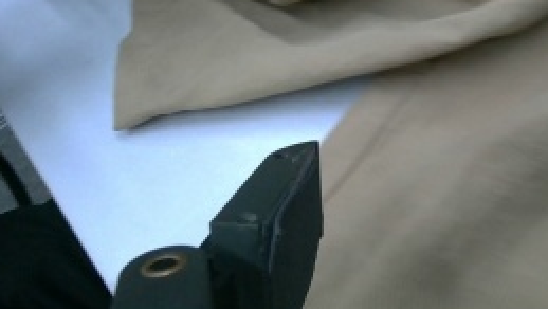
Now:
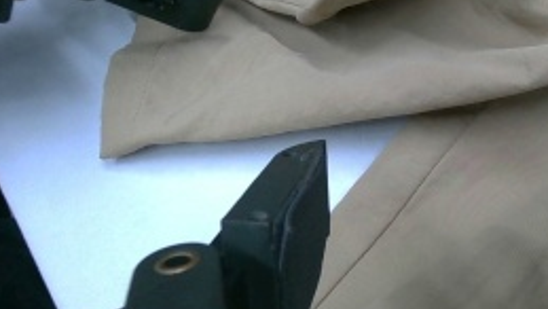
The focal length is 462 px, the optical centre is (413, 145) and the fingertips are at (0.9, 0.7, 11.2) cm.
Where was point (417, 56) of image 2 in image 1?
[374, 28]
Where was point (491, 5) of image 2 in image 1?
out of view
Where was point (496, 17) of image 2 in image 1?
out of view
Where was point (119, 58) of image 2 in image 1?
[125, 45]
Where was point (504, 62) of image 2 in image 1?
[440, 25]
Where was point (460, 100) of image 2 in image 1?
[407, 59]
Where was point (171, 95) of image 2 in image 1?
[170, 73]
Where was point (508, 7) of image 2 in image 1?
out of view
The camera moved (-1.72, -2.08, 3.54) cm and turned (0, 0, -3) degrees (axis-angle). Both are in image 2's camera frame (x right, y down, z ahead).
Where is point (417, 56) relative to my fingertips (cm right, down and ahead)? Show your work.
In image 1: (374, 28)
Lens distortion: small
Corrected for the turn = (374, 28) rotated by (0, 0, 3) degrees = (380, 26)
Disparity in x = 380 - 417 = -37 px
Pixels from centre = 380 - 413 = -33 px
Depth = (focal length · move right - pixels from centre · move ahead) / disparity = (462 · (-1.72) - (-33) · 3.54) / (-37) = (-794.64 - (-116.82)) / (-37) = -677.82 / (-37) = 18.3 cm
Right of the camera = (x - centre x) · depth / focal length = (417 - 413) · 18.3 / 462 = 0.2 cm
Down from the camera = (y - centre y) · depth / focal length = (56 - 145) · 18.3 / 462 = -3.5 cm
From the fingertips = (right, down, depth) - fingertips = (0.2, -3.5, 18.3) - (0.9, 0.7, 11.2) = (-0.7, -4.2, 7.1) cm
Between the fingers? no
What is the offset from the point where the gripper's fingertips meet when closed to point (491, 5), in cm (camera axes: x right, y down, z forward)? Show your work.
In image 1: out of view, so can't triangulate
Depth by eye ≈ 17.9 cm
Right of the camera = (x - centre x) · depth / focal length = (491 - 413) · 17.9 / 462 = 3.0 cm
Down from the camera = (y - centre y) · depth / focal length = (5 - 145) · 17.9 / 462 = -5.4 cm
From the fingertips = (right, down, depth) - fingertips = (3.0, -5.4, 17.9) - (0.9, 0.7, 11.2) = (2.1, -6.1, 6.7) cm
Between the fingers? no
